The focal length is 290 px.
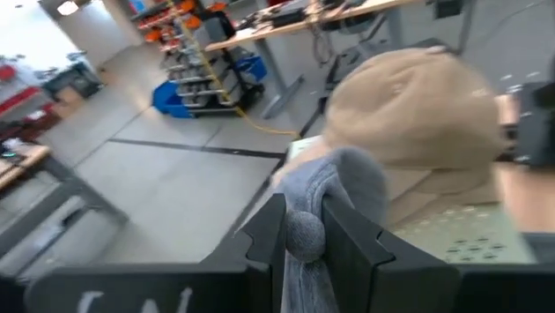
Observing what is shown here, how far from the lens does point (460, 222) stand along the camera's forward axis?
0.25 m

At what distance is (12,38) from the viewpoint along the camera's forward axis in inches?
197.57

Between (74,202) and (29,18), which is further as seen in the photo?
(29,18)

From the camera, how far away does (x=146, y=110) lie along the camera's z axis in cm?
441.4

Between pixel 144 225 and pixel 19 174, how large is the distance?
862 mm

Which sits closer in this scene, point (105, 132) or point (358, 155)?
point (358, 155)

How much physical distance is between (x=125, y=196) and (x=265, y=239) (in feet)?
9.99

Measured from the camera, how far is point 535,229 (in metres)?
0.36

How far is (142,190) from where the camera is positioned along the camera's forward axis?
105.72 inches

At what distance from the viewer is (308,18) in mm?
1754

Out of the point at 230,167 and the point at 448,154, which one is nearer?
the point at 448,154

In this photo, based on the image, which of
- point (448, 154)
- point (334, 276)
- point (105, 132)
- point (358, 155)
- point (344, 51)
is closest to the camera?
point (334, 276)

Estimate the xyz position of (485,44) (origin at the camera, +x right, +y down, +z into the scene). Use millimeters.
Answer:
(1608, -864, 2180)

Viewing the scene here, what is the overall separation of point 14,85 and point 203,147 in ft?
15.68

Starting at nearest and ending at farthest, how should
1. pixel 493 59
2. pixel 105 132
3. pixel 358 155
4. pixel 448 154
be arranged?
pixel 358 155 < pixel 448 154 < pixel 493 59 < pixel 105 132

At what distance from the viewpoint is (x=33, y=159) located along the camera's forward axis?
1.88 m

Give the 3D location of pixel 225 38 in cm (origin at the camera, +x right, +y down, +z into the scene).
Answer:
(-41.7, -95.3, 230.8)

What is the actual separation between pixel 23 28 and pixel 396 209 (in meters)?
7.10

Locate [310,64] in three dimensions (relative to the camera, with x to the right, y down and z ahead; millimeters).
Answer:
(369, -1026, 3203)

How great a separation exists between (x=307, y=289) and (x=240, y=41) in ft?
7.45

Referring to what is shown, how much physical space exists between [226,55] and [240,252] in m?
2.87

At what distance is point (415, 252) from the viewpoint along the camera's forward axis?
0.06 meters

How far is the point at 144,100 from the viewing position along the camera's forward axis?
15.703ft
